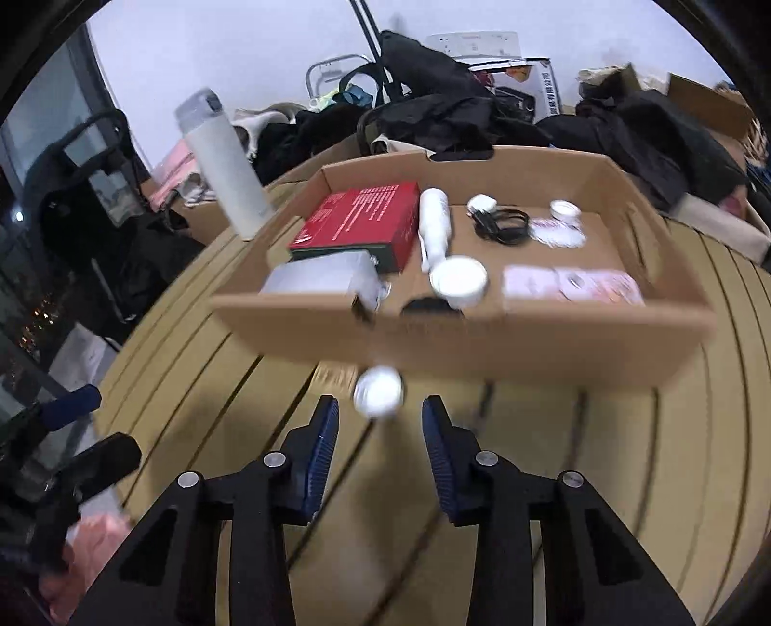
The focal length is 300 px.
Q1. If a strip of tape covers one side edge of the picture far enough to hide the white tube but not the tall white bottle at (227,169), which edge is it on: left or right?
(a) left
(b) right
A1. (b)

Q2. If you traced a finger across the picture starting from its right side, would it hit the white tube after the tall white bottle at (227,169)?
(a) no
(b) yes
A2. (a)

